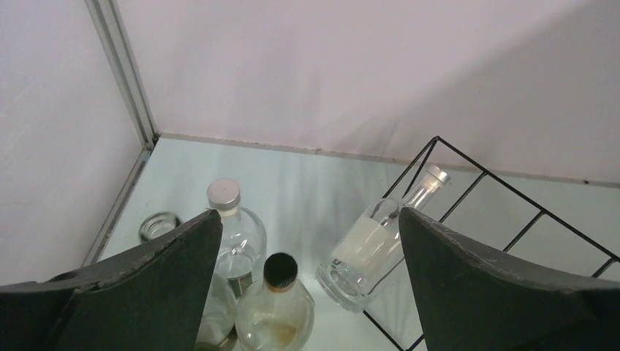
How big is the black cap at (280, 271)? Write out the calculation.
Real size: about 2.8 cm
Opposite edges: (280, 252), (280, 287)
Size in pixels = 287 - 252 = 35 px
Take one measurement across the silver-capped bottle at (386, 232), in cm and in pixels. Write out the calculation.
Real size: about 23.5 cm
Opposite edges: (332, 298), (440, 168)
Size in pixels = sqrt((440 - 332)^2 + (298 - 168)^2) = 169 px
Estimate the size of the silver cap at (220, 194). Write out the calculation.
Real size: about 3.3 cm
Opposite edges: (207, 194), (240, 194)
Size in pixels = 240 - 207 = 33 px
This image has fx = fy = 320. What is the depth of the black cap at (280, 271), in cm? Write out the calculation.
Depth = focal length * real size / size in pixels = 320 * 2.8 / 35 = 25.6 cm
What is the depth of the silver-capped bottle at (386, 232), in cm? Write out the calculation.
Depth = focal length * real size / size in pixels = 320 * 23.5 / 169 = 44.5 cm
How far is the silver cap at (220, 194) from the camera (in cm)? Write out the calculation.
Depth = focal length * real size / size in pixels = 320 * 3.3 / 33 = 32.0 cm
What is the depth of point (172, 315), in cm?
9.9
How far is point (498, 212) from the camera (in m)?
0.669
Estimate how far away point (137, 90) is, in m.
0.604
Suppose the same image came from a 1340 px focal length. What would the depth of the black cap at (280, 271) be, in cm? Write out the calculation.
Depth = focal length * real size / size in pixels = 1340 * 2.8 / 35 = 107.2 cm
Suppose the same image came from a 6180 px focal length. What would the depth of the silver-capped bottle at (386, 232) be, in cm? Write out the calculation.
Depth = focal length * real size / size in pixels = 6180 * 23.5 / 169 = 859.3 cm
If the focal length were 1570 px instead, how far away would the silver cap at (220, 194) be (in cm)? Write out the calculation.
Depth = focal length * real size / size in pixels = 1570 * 3.3 / 33 = 157.0 cm
